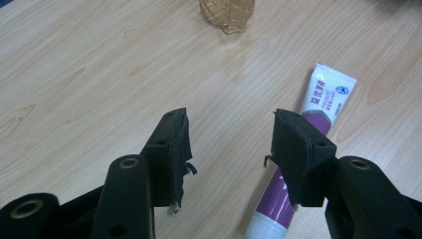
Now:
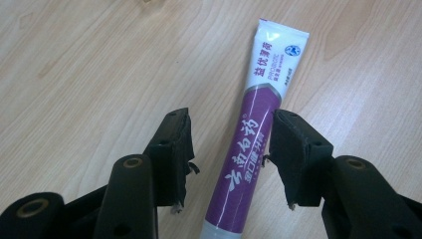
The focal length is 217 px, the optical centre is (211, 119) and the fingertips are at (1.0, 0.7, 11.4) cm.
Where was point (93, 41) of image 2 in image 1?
[177, 56]
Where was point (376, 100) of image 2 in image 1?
[413, 143]
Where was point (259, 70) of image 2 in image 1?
[314, 99]
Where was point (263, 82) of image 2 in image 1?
[317, 109]
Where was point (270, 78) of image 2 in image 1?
[323, 107]
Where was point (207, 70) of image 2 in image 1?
[268, 93]
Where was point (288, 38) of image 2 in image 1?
[339, 80]
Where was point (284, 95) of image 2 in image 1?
[333, 122]
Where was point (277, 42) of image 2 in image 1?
[329, 82]
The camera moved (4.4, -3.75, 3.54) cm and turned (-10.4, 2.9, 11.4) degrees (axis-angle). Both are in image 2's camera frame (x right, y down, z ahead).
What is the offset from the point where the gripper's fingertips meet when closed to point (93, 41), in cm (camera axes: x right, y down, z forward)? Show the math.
In image 1: (177, 56)
Lens distortion: small
Corrected for the turn = (177, 56) rotated by (10.4, -2.9, -11.4) degrees = (146, 20)
Parallax in x = 146 − 93 = 53 px
Pixels from centre = 146 − 211 = -65 px
Depth = (focal length × move right − pixels from centre × move ahead) / parallax = (217 × 4.4 − (-65) × 3.54) / 53 = (954.8 − (-230.1)) / 53 = 1184.9 / 53 = 22.4 cm
Right of the camera ≈ -12.4 cm
Down from the camera ≈ -8.1 cm
From the fingertips = (right, down, depth) − fingertips = (-12.4, -8.1, 22.4) − (1.0, 0.7, 11.4) = (-13.4, -8.8, 11.0) cm
Between the fingers? no
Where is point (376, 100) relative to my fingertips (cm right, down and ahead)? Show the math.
In image 1: (413, 143)
Lens distortion: small
Corrected for the turn = (413, 143) rotated by (10.4, -2.9, -11.4) degrees = (393, 65)
Parallax in y = 65 − 100 = -35 px
Pixels from centre = 65 − 119 = -54 px
Depth = (focal length × move down − pixels from centre × move ahead) / parallax = (217 × (-3.75) − (-54) × 3.54) / (-35) = (-813.75 − (-191.16)) / (-35) = -622.59 / (-35) = 17.8 cm
Right of the camera ≈ 13.8 cm
Down from the camera ≈ -1.6 cm
From the fingertips = (right, down, depth) − fingertips = (13.8, -1.6, 17.8) − (1.0, 0.7, 11.4) = (12.8, -2.3, 6.4) cm
Between the fingers? no
